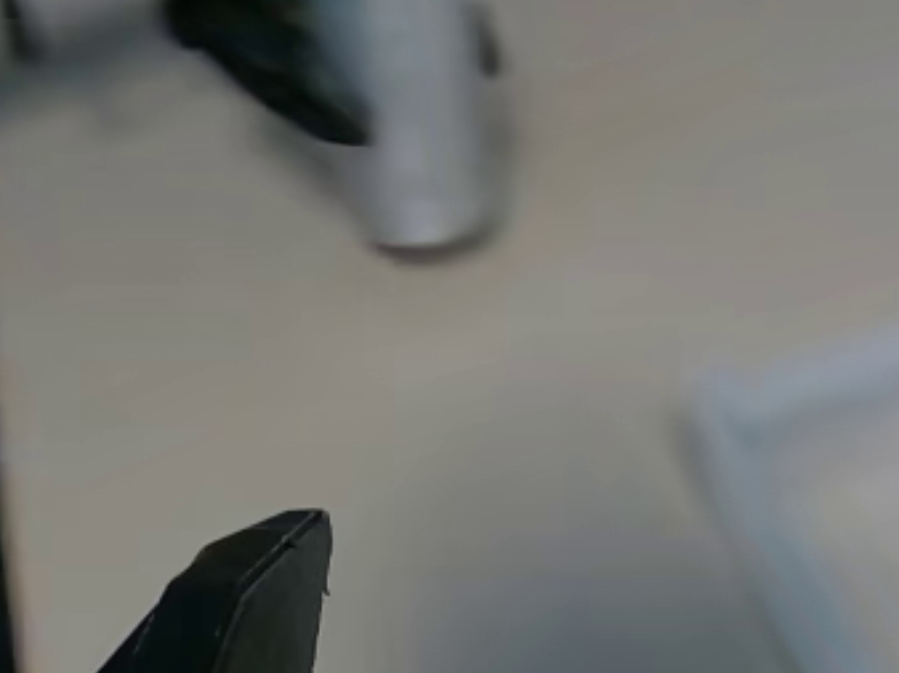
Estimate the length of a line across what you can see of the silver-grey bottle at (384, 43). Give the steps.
Physical size ≈ 5.1 cm
Endpoints: (324, 59), (476, 21)
Size in the image = √((476 − 324)² + (59 − 21)²) = 157 px
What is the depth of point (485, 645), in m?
0.278
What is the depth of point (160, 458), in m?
0.333
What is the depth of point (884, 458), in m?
0.301
